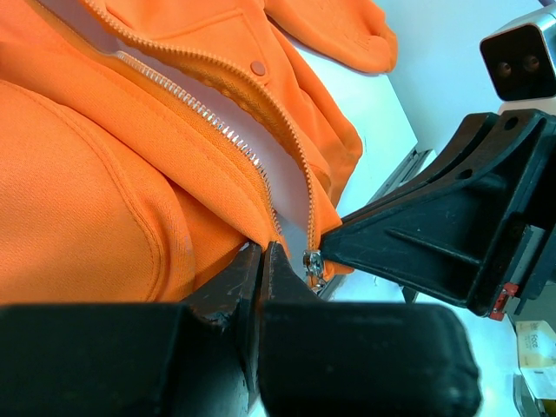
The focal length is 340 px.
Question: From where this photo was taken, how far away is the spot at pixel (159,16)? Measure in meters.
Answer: 0.253 m

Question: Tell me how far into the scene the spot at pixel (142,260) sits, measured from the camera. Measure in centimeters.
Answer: 12.4 cm

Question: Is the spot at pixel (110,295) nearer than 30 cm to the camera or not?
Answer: yes

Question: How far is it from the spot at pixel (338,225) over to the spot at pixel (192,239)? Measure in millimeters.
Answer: 76 mm

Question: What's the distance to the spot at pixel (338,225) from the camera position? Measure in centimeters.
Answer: 17.6 cm

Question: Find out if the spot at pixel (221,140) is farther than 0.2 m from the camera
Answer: no

